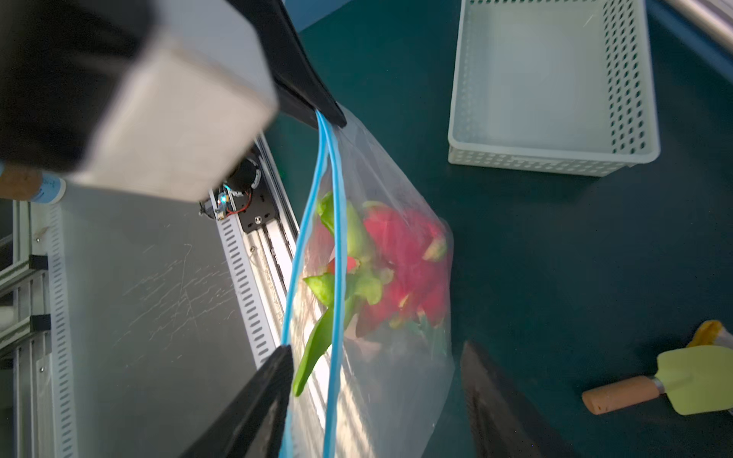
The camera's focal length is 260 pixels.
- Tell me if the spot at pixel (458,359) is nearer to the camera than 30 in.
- Yes.
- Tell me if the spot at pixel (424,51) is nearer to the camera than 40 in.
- Yes.
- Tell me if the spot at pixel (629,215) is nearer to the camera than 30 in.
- Yes.
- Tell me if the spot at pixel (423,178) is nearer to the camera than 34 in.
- Yes.
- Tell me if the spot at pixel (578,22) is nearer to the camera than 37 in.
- Yes.
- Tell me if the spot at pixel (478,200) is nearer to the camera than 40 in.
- Yes.
